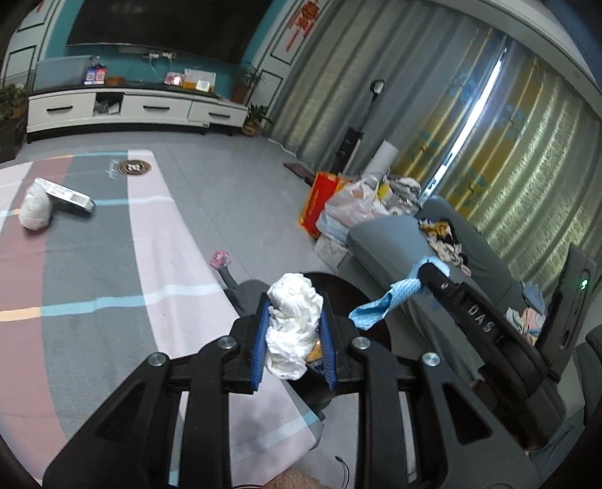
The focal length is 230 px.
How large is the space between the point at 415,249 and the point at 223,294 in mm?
760

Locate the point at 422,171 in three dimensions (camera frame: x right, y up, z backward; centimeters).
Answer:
(99.4, 59.1, -163.0)

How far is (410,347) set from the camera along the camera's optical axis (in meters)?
0.720

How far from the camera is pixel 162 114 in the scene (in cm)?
139.0

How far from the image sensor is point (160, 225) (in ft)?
1.068

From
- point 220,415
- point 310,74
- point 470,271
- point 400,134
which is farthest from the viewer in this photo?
point 310,74

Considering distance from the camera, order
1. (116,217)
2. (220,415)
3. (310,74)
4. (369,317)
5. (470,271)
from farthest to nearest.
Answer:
(310,74) > (470,271) > (116,217) > (369,317) > (220,415)

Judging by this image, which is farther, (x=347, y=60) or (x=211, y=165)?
(x=347, y=60)

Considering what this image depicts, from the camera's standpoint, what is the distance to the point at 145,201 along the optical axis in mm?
345

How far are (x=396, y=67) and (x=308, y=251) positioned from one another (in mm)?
1869

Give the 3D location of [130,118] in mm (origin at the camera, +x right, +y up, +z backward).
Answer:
(-1298, 971, -1209)

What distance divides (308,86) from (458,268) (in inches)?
91.98

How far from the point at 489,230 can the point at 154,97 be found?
2.802 metres

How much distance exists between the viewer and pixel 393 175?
4.388ft

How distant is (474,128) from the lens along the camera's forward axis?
125.5 centimetres

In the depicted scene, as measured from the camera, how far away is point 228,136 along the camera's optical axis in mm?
2063

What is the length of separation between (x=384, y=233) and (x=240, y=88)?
2072 millimetres

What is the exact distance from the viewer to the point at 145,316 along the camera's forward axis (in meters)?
0.216

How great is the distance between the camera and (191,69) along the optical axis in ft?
4.784

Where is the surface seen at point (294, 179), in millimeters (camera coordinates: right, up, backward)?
(-53, 553, -1925)

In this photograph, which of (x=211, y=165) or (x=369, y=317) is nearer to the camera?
(x=369, y=317)

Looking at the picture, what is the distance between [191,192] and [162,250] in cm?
95.4

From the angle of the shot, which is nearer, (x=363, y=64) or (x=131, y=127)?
(x=131, y=127)
